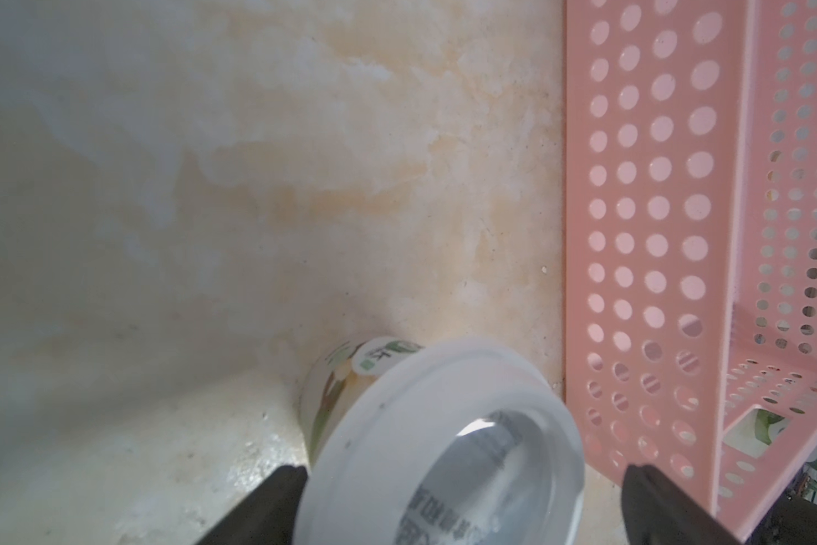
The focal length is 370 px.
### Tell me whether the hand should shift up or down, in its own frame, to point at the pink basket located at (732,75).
up

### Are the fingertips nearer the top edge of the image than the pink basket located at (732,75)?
no

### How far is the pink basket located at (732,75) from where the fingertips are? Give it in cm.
14.7 cm

